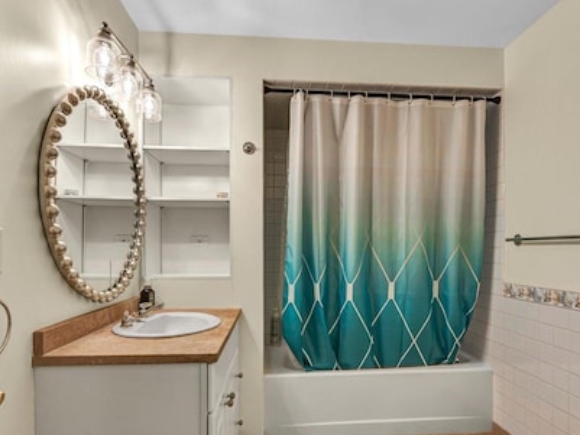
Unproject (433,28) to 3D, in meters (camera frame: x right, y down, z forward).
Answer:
(0.79, -1.03, 2.14)

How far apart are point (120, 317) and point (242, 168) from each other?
101 cm

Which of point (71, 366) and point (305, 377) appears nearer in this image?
point (71, 366)

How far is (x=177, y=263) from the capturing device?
91.9 inches

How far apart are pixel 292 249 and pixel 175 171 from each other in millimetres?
891

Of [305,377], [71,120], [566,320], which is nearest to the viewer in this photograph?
[71,120]

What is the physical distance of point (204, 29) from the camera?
2187 millimetres

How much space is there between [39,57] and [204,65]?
105 centimetres

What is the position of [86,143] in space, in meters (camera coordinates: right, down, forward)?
(-0.79, -0.28, 1.51)

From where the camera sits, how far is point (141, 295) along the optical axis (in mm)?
1901

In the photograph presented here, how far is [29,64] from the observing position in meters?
1.22

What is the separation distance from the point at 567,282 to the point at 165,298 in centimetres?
205

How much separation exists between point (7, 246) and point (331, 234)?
159 centimetres

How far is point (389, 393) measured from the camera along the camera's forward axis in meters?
2.12

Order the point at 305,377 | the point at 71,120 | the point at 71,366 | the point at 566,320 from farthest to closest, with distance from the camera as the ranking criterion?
the point at 305,377 → the point at 566,320 → the point at 71,120 → the point at 71,366

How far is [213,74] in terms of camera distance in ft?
7.28

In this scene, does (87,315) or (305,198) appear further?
(305,198)

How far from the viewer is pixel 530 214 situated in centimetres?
200

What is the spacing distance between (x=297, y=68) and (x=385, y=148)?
0.70m

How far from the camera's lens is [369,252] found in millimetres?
2271

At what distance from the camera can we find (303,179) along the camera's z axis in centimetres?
228

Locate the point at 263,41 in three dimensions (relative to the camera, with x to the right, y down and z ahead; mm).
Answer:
(-146, -1001, 2253)

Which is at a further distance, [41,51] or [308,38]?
[308,38]
